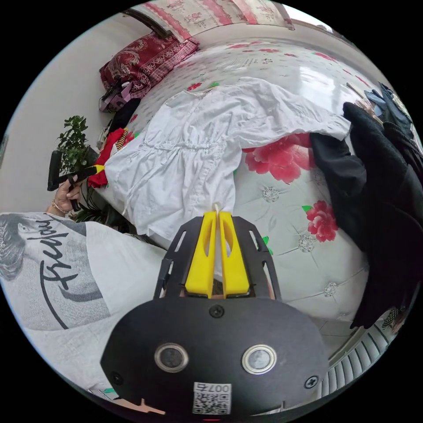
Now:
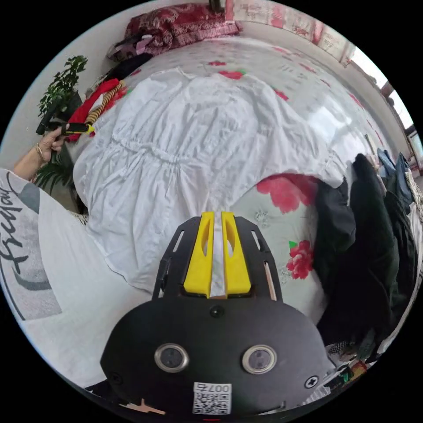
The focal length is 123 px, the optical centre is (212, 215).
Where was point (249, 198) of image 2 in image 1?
[253, 181]
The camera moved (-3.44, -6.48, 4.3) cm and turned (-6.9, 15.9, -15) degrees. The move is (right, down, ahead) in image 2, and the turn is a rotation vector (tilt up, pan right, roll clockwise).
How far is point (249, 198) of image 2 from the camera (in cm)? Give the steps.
Same point in image 1: (253, 181)
Lens distortion: small
Corrected for the turn = (253, 181) rotated by (6.9, -15.9, 15) degrees = (228, 174)
Disparity in y = 174 - 198 = -24 px
Pixels from centre = 174 - 215 = -41 px
Depth = (focal length · move down - pixels from centre · move ahead) / disparity = (123 · (-6.48) - (-41) · 4.3) / (-24) = (-797.04 - (-176.3)) / (-24) = -620.74 / (-24) = 25.9 cm
